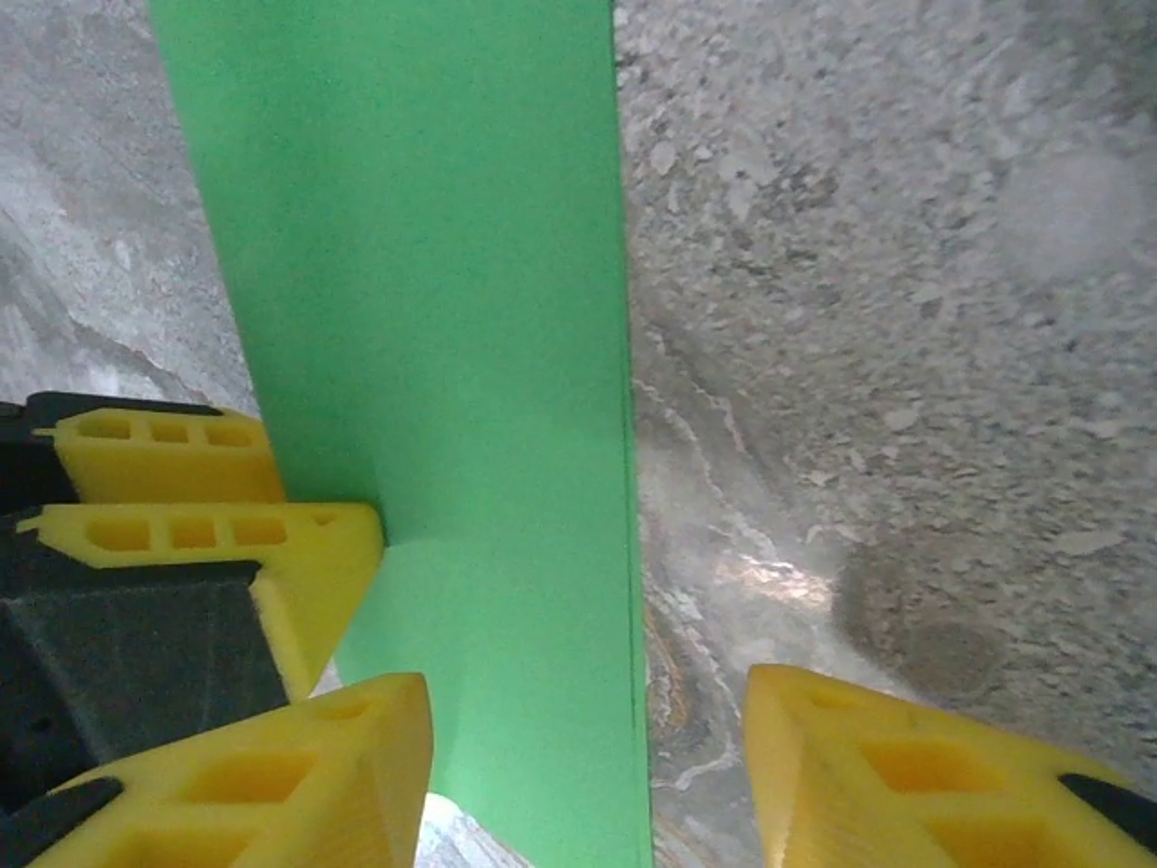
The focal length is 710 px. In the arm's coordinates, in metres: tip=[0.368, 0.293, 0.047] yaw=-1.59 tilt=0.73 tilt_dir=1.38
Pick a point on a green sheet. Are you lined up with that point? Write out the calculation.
Green sheet: at (407, 161)
Spot straight below the gripper: (706, 609)
Gap right in the picture ≈ -0.058 m
Gap up in the picture ≈ 0.070 m
Picture right, in the arm's axes = (cos(yaw), sin(yaw)) = (cos(-1.59), sin(-1.59)) = (-0.019, -1.000)
Picture up, in the arm's axes = (-sin(yaw), cos(yaw)) = (1.000, -0.019)
Move = gap right · picture right + gap up · picture up = -0.058 · (-0.019, -1.000) + 0.070 · (1.000, -0.019) = (0.071, 0.057) m
Target = tip + move = (0.368, 0.293) + (0.071, 0.057) = (0.439, 0.350) m
Distance to move = √(0.071² + 0.057²) = 0.091 m
Lined up (within 0.02 m)? 0.091 ≥ 0.02, so no
